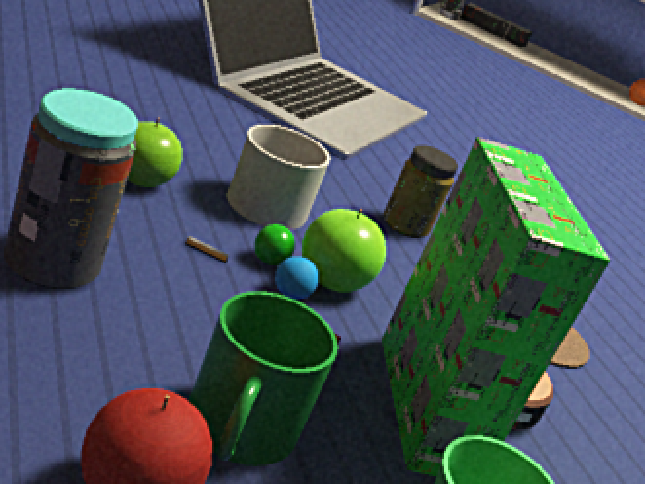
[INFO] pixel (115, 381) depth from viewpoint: 62 centimeters
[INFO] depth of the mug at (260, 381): 56 centimeters
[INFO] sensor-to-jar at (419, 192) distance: 96 centimeters
